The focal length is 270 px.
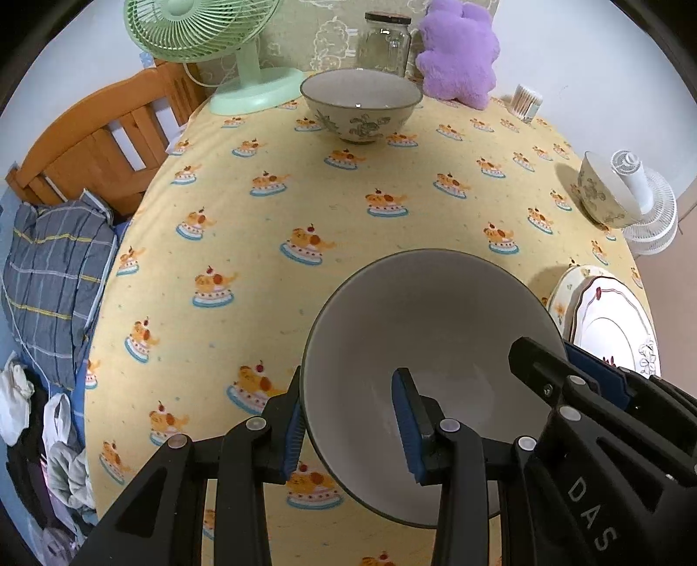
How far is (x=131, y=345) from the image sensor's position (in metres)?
0.168

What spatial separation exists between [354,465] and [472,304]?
0.307 feet

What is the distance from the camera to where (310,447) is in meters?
0.156

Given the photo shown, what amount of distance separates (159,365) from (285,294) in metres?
0.119

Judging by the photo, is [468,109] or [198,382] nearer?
[198,382]

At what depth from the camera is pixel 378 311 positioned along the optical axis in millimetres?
122

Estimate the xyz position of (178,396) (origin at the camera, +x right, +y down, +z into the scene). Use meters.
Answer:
(-0.128, 0.068, 0.160)

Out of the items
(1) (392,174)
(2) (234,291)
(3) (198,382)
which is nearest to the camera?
(3) (198,382)

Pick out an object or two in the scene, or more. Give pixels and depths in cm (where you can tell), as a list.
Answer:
- plain grey bowl [429, 318]: 13.1 cm
- red character [610, 361]
- large patterned bowl [362, 102]: 25.0 cm
- small patterned bowl [603, 192]

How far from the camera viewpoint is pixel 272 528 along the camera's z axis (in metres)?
0.130

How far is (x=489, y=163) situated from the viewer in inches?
10.66

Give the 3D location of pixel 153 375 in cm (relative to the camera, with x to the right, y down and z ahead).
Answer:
(-15.5, 5.6, 16.2)

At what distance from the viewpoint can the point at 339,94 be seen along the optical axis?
0.787 ft

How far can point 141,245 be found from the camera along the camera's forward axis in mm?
203

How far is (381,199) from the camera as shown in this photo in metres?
0.232

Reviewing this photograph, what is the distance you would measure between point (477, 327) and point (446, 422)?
70mm

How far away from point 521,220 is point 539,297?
0.300 feet

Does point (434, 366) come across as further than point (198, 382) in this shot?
No
